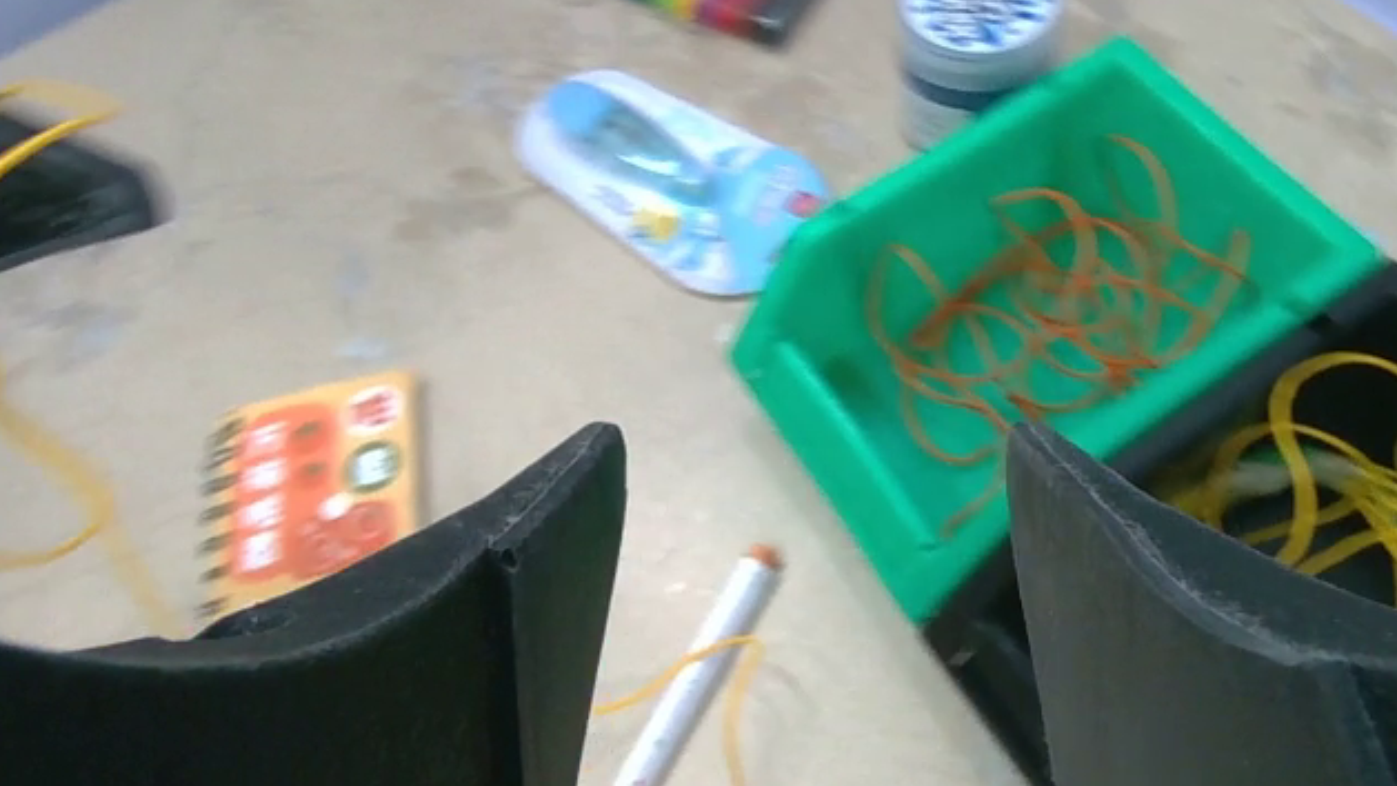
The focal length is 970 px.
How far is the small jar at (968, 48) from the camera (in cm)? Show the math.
True size: about 5.9 cm
Edge pixels: (900, 48), (1053, 48)
Size in pixels = 1053 - 900 = 153 px
Distance from the camera = focal length * true size / size in pixels = 970 * 5.9 / 153 = 37.4 cm
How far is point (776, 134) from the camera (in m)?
0.447
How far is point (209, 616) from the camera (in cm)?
36.0
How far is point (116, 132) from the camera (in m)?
0.501
